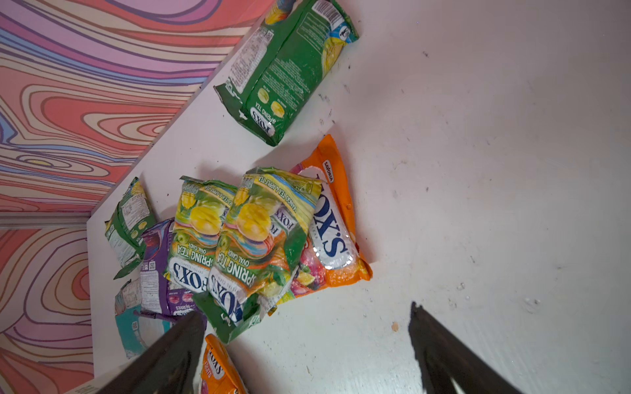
Should an alarm that triggers when the orange pouch at pixel (x=220, y=375) is right of the gripper in the camera view stay silent?
1) yes 2) no
Answer:
1
Suppose the picture is drawn on a screen starting at its top row. Which shows up first, the lemon-print pouch at pixel (x=270, y=214) or the orange pouch at pixel (x=220, y=375)?
1) the orange pouch 2) the lemon-print pouch
Answer:
2
To make the centring error on the orange pouch at pixel (x=220, y=375) worse, should the camera be rotated left or right?
1) left 2) right
Answer:
2
If each object's y is its pixel distance from the top edge of the image, which is nearer zero, the orange pouch at pixel (x=220, y=375) or the green snack pouch at pixel (x=286, y=59)?
1) the green snack pouch 2) the orange pouch
Answer:
1
